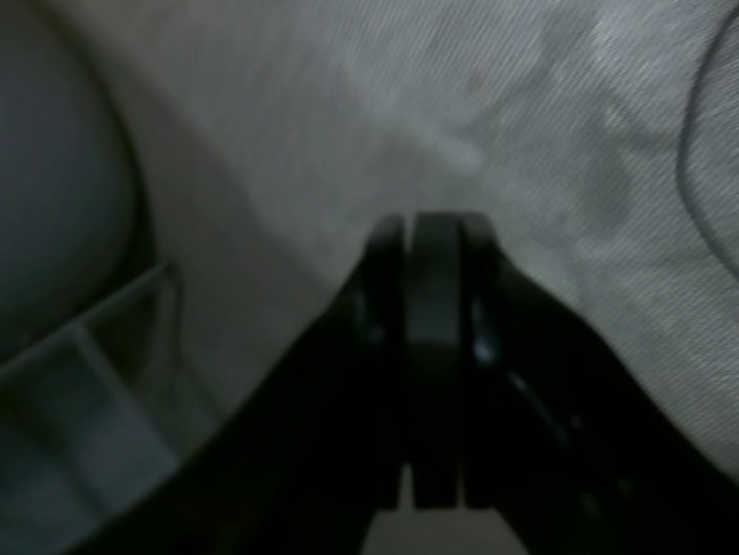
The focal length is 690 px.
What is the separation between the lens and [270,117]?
1.302 feet

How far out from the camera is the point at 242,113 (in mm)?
408

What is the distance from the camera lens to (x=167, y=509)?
0.215ft

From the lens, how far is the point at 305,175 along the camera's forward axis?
40.2cm

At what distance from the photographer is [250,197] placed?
435mm

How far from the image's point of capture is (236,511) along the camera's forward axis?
64 mm

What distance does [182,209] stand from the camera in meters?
0.475
